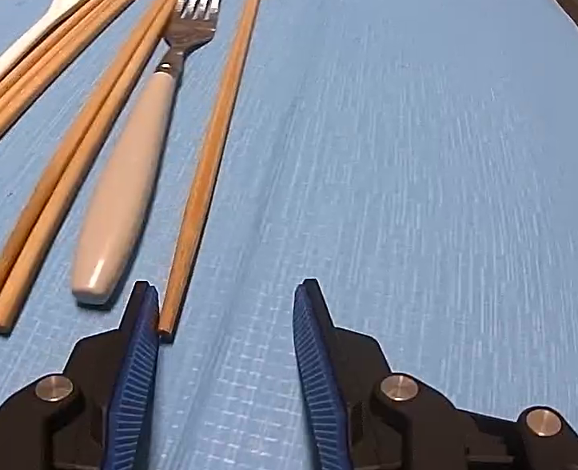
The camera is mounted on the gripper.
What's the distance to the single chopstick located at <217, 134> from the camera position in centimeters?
17.1 cm
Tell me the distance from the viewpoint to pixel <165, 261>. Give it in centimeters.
13.9 cm
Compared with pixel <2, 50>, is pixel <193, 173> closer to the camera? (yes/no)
Yes
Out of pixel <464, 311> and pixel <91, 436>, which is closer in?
Pixel <91, 436>
